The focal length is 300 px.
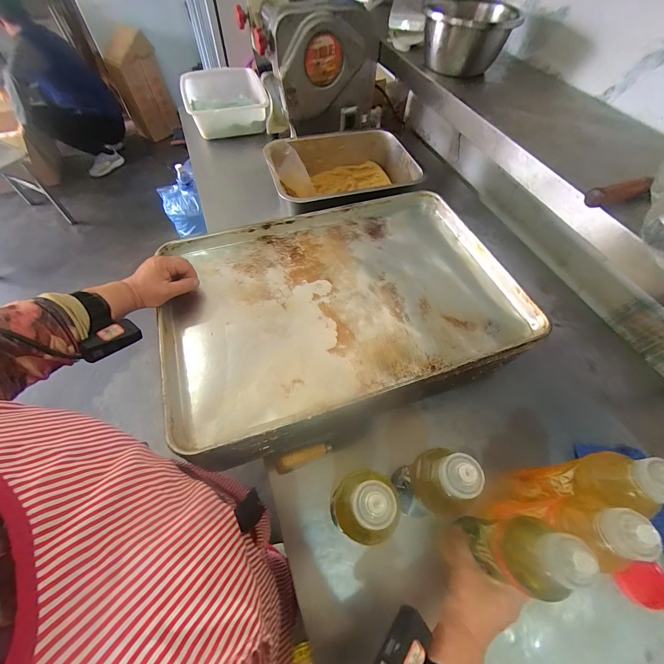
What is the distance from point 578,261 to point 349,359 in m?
0.65

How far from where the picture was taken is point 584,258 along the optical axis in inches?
27.85

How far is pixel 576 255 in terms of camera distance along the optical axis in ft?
2.36

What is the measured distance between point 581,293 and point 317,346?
0.70 meters

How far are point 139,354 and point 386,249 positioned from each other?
1391 millimetres

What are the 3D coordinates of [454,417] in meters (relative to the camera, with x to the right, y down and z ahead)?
(0.226, 0.158, 0.552)

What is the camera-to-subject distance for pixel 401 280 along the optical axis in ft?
1.85

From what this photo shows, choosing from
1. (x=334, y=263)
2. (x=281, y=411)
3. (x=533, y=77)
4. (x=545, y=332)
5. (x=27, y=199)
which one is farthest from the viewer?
(x=27, y=199)

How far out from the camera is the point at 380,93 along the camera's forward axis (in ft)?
3.43

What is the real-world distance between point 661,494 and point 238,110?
4.150 ft

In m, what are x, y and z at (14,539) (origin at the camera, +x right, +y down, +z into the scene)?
(-0.171, 0.112, 0.157)

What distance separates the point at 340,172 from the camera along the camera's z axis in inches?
33.06

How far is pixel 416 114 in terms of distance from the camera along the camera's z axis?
1.09 meters

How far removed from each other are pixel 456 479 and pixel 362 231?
1.656 ft

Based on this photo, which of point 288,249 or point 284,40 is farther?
point 284,40

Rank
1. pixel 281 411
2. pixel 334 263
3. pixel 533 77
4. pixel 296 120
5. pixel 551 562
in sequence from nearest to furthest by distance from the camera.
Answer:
1. pixel 551 562
2. pixel 281 411
3. pixel 334 263
4. pixel 533 77
5. pixel 296 120

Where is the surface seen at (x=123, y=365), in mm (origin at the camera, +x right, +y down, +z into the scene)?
(-1019, 163, 1430)

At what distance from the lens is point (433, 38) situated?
0.61m

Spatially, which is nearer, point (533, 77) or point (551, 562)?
point (551, 562)

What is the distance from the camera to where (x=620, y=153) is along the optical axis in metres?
0.50

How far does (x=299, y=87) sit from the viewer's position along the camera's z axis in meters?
0.74

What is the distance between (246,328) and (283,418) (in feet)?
0.54
